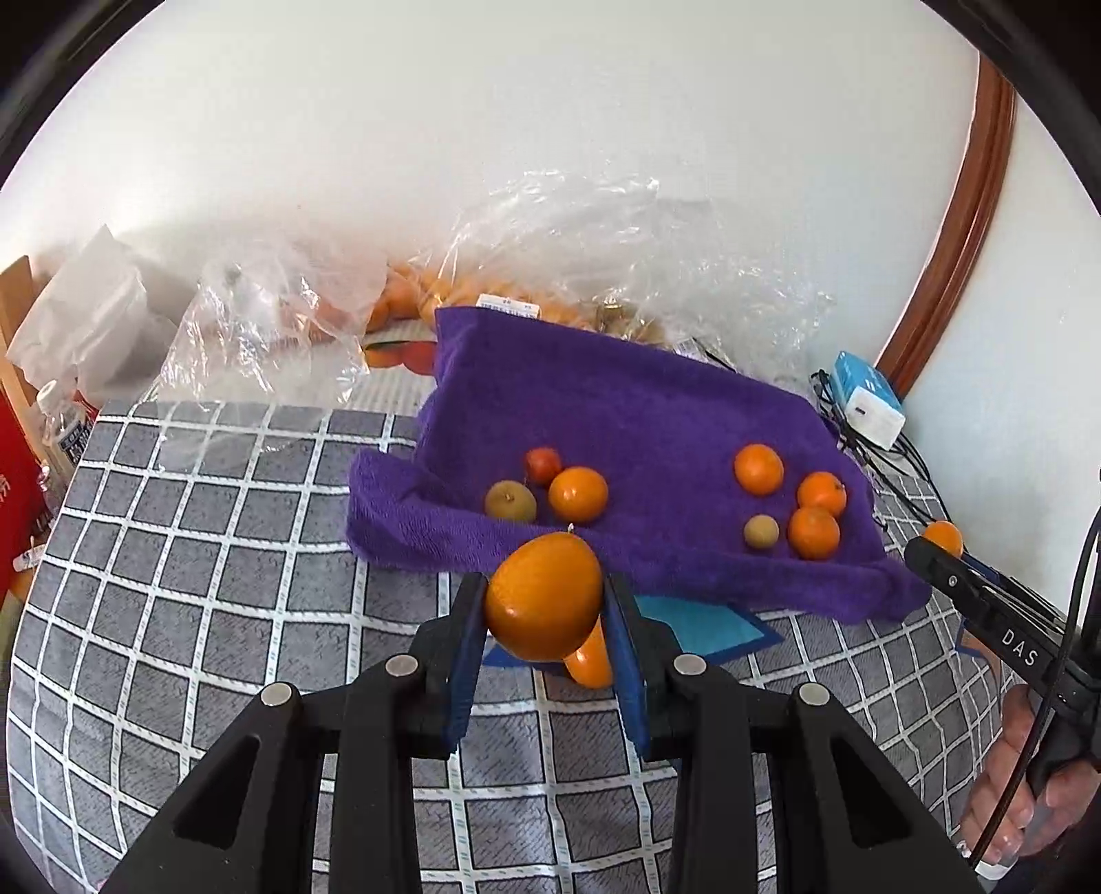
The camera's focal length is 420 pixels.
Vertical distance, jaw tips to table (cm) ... 7.4
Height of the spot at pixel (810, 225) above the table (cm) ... 19.3
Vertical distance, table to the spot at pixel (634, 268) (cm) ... 7.0
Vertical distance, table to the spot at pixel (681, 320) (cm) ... 4.8
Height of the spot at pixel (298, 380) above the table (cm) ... 1.8
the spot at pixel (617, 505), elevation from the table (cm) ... 0.0
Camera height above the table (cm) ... 19.1
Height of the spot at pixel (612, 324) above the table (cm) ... 2.5
